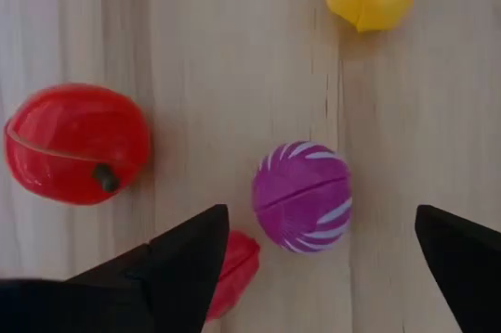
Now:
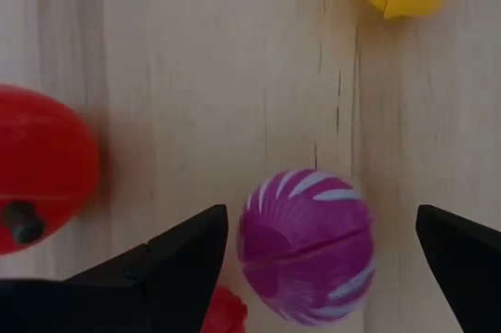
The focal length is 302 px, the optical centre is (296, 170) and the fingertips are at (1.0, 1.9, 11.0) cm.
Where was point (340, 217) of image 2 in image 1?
[324, 169]
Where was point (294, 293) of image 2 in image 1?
[291, 224]
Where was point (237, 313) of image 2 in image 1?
[252, 248]
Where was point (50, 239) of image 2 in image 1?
[110, 204]
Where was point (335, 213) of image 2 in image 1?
[319, 167]
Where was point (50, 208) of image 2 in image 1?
[122, 171]
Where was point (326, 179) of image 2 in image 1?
[315, 146]
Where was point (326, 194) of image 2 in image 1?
[314, 154]
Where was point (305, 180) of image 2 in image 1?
[300, 146]
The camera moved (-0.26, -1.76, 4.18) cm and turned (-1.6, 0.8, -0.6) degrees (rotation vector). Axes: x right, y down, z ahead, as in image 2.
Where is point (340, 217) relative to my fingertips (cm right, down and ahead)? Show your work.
Same point in image 1: (324, 169)
Lens distortion: small
Corrected for the turn = (324, 169) rotated by (1.6, -0.8, 0.6) degrees = (320, 161)
Parallax in y = 161 - 217 = -56 px
Pixels from centre = 161 - 170 = -9 px
Depth = (focal length * move down - pixels from centre * move ahead) / parallax = (302 * (-1.76) - (-9) * 4.18) / (-56) = (-531.52 - (-37.62)) / (-56) = -493.9 / (-56) = 8.8 cm
Right of the camera = (x - centre x) * depth / focal length = (340 - 296) * 8.8 / 302 = 1.3 cm
Down from the camera = (y - centre y) * depth / focal length = (217 - 170) * 8.8 / 302 = 1.4 cm
From the fingertips = (right, down, depth) - fingertips = (1.3, 1.4, 8.8) - (1.0, 1.9, 11.0) = (0.3, -0.5, -2.2) cm
Would closing now pinch that exact spot? maybe
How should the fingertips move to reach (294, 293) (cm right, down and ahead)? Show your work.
Same point in image 1: (291, 224)
Lens distortion: small
Corrected for the turn = (291, 224) rotated by (1.6, -0.8, 0.6) degrees = (286, 215)
Parallax in y = 215 - 293 = -78 px
Pixels from centre = 215 - 170 = 45 px
Depth = (focal length * move down - pixels from centre * move ahead) / parallax = (302 * (-1.76) - 45 * 4.18) / (-78) = (-531.52 - 188.1) / (-78) = -719.62 / (-78) = 9.2 cm
Right of the camera = (x - centre x) * depth / focal length = (294 - 296) * 9.2 / 302 = -0.1 cm
Down from the camera = (y - centre y) * depth / focal length = (293 - 170) * 9.2 / 302 = 3.7 cm
From the fingertips = (right, down, depth) - fingertips = (-0.1, 3.7, 9.2) - (1.0, 1.9, 11.0) = (-1.1, 1.8, -1.8) cm
Would closing now pinch that exact spot? maybe
